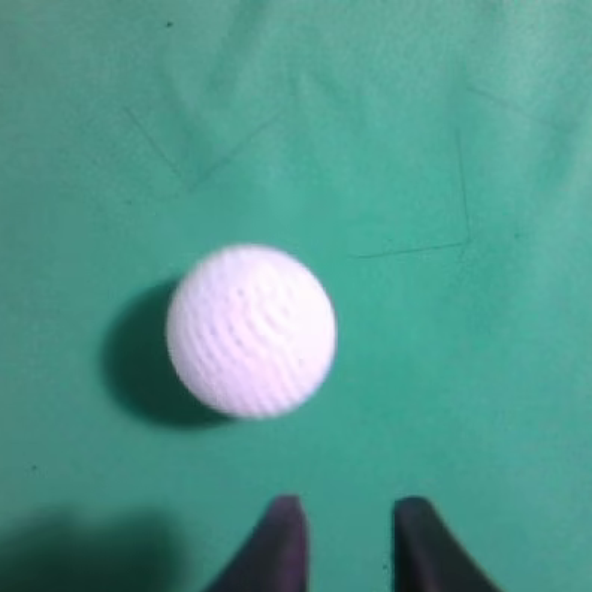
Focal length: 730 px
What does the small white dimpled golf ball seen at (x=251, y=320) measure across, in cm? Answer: Roughly 3.7 cm
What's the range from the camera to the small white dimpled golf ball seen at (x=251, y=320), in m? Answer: Roughly 0.153 m
